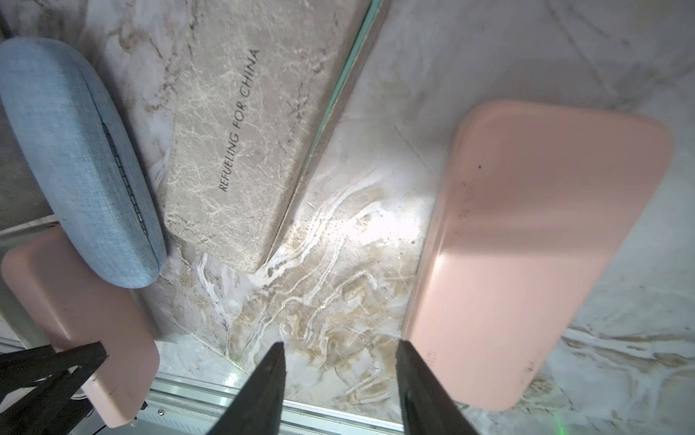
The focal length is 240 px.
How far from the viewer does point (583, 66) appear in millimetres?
101

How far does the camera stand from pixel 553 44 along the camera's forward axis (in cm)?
10.0

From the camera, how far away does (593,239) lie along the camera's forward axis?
0.323ft

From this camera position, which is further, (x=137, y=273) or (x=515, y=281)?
(x=137, y=273)

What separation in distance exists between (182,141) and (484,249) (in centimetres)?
15.4

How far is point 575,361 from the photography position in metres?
0.157

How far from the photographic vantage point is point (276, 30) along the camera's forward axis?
0.094 m

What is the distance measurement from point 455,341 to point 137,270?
223 mm

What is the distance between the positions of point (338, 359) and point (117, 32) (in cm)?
26.4

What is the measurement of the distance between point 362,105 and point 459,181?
0.200ft

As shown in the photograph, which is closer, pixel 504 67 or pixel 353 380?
pixel 504 67

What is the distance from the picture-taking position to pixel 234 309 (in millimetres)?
223

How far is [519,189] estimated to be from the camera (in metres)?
0.098

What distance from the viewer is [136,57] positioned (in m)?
0.148

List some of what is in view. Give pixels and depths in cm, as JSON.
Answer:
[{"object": "closed pink case", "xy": [527, 244], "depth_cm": 10.5}, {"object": "marble-print case", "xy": [244, 132], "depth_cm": 11.4}]

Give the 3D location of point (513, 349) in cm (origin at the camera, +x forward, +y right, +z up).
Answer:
(12.8, 9.0, -6.5)

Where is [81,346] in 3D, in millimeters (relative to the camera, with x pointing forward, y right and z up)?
(176, -188, -87)

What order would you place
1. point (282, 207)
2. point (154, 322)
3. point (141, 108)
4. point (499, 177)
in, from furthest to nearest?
point (154, 322)
point (141, 108)
point (282, 207)
point (499, 177)
